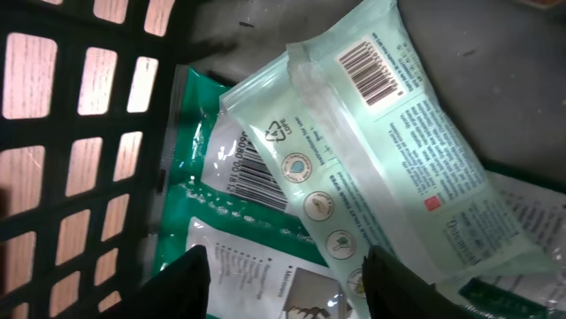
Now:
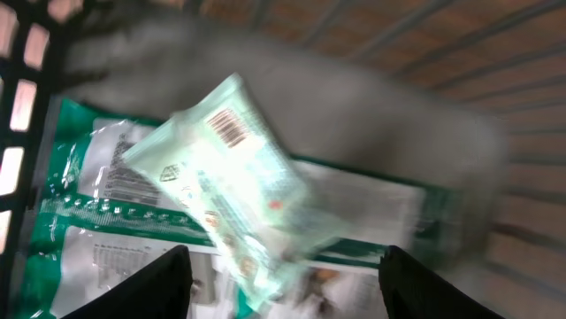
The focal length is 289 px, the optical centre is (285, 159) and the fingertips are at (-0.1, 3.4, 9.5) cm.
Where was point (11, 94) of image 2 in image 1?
[130, 69]
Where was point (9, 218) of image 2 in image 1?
[128, 201]
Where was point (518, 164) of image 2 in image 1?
out of view
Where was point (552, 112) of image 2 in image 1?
out of view
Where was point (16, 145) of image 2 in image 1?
[134, 130]
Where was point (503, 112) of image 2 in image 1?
out of view
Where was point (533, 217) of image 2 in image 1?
out of view
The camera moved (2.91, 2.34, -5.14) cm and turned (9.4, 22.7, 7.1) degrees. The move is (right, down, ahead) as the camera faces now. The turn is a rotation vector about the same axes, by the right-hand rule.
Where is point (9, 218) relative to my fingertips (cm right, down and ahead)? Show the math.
Same point in image 1: (128, 201)
Lens distortion: small
Corrected for the turn = (128, 201) rotated by (-9.4, -22.7, -7.1) degrees = (-77, 318)
Parallax in y = 318 - 218 = 100 px
Pixels from centre = 318 - 159 = 159 px
Depth = (focal length × move down - pixels from centre × move ahead) / parallax = (289 × 2.34 - 159 × (-5.14)) / 100 = (676.26 - (-817.26)) / 100 = 1493.52 / 100 = 14.9 cm
Right of the camera ≈ -14.5 cm
Down from the camera ≈ 3.1 cm
From the fingertips = (right, down, depth) - fingertips = (-14.5, 3.1, 14.9) - (-0.1, 3.4, 9.5) = (-14.4, -0.3, 5.4) cm
Between the fingers? no
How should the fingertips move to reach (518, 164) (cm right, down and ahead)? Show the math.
Same point in image 1: out of view, so can't triangulate
Depth ≈ 24.8 cm
Right of the camera ≈ 20.3 cm
Down from the camera ≈ 0.4 cm
From the fingertips = (right, down, depth) - fingertips = (20.3, 0.4, 24.8) - (-0.1, 3.4, 9.5) = (20.4, -3.0, 15.3) cm
Between the fingers? no
